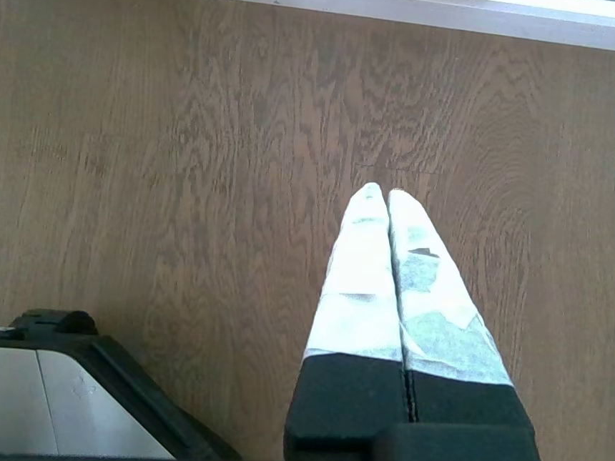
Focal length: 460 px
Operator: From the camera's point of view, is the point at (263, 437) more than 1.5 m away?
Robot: no
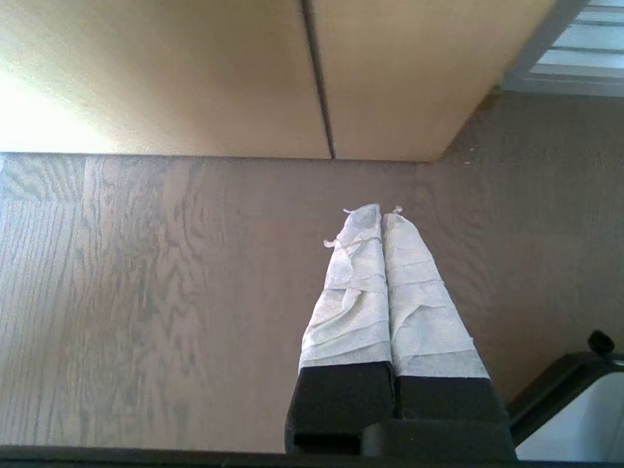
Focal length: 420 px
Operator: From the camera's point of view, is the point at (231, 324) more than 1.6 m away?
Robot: no
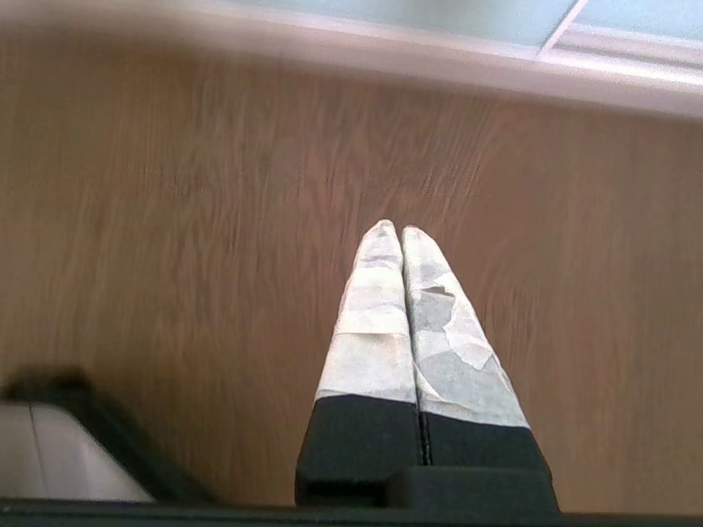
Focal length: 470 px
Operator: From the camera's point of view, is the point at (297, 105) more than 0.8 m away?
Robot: no
